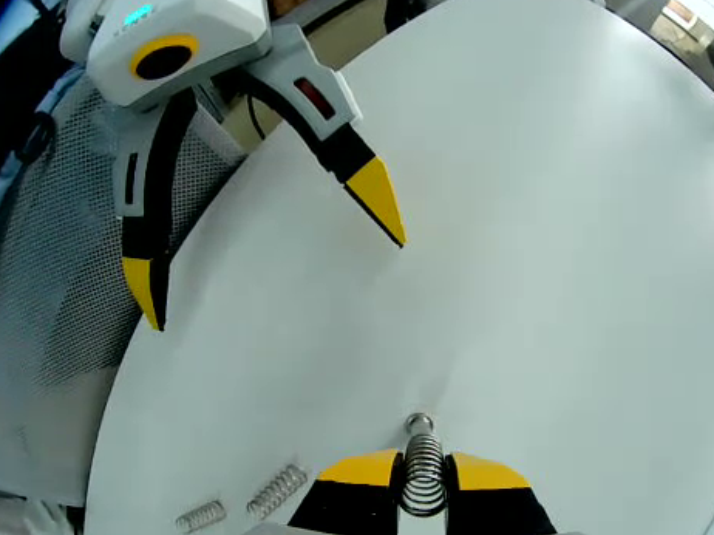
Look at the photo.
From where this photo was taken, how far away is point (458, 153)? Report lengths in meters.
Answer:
Around 0.226 m.
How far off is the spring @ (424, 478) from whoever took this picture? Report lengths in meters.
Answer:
Close to 0.085 m.
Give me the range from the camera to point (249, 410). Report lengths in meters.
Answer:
Maybe 0.197 m.
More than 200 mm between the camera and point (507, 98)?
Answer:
Yep
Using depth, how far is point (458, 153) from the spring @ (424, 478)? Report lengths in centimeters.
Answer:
Around 21.3 cm, point to point.
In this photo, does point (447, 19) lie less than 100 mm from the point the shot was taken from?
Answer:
Nope
